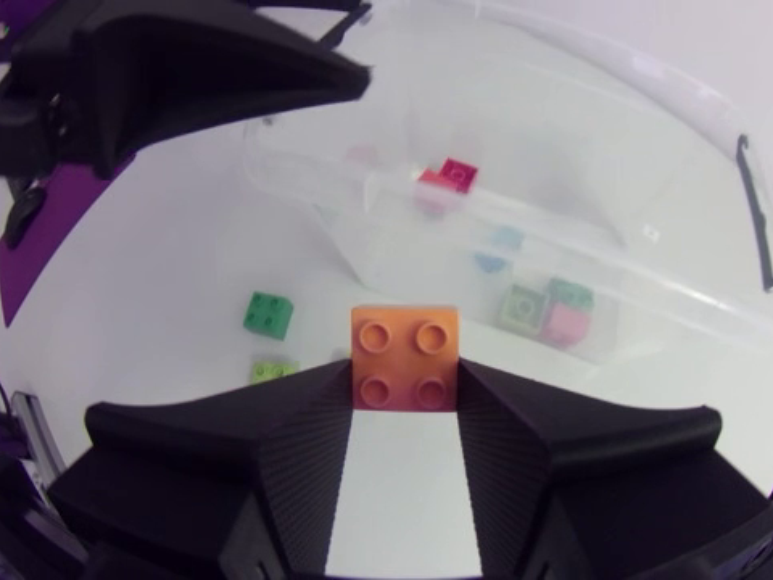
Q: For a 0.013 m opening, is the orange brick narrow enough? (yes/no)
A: no
